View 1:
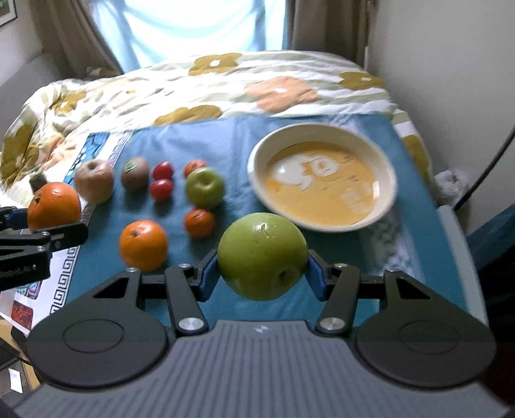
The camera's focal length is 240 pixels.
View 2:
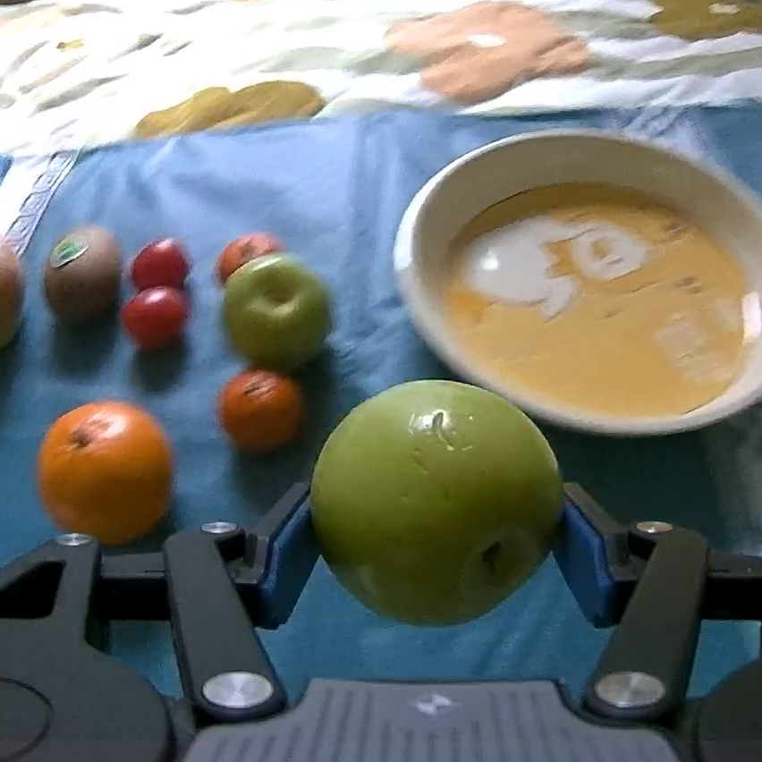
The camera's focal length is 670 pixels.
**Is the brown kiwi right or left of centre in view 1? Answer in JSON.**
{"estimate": "left"}

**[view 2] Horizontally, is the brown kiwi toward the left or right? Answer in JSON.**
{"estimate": "left"}

